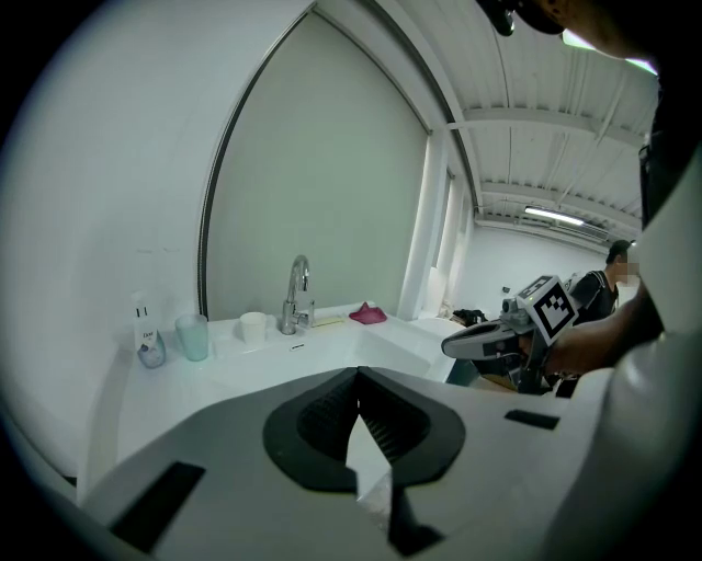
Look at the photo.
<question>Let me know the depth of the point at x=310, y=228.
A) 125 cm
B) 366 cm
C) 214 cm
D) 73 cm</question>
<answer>D) 73 cm</answer>
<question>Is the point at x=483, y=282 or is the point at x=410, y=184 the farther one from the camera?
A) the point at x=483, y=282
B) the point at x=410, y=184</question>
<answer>A) the point at x=483, y=282</answer>
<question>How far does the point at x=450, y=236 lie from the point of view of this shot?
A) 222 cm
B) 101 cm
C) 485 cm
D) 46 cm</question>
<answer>A) 222 cm</answer>
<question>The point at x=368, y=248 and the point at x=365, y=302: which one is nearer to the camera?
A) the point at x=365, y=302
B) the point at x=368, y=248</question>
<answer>A) the point at x=365, y=302</answer>
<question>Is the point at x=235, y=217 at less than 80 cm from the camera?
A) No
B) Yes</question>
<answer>B) Yes</answer>
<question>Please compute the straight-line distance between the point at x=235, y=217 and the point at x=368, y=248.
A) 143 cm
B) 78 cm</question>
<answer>B) 78 cm</answer>
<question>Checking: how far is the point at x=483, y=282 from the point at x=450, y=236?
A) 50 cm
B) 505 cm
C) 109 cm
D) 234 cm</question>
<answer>D) 234 cm</answer>
